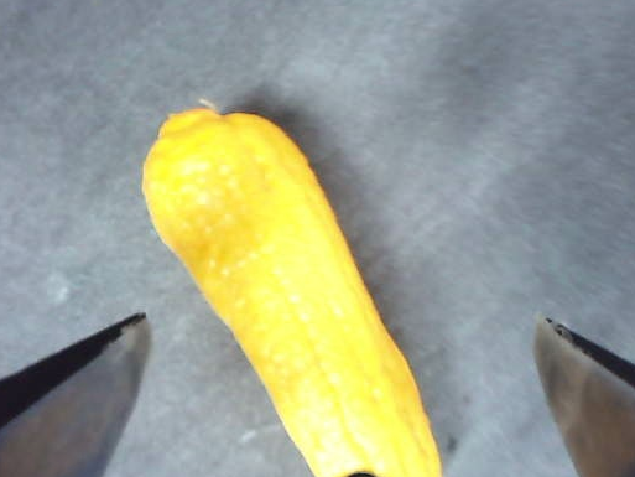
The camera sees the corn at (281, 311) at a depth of 5.7 inches.
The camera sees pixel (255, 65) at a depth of 6.8 inches.
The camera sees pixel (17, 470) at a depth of 3.4 inches.
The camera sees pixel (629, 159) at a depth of 7.2 inches.
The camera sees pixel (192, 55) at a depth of 6.7 inches.
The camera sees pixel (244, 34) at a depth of 6.7 inches.
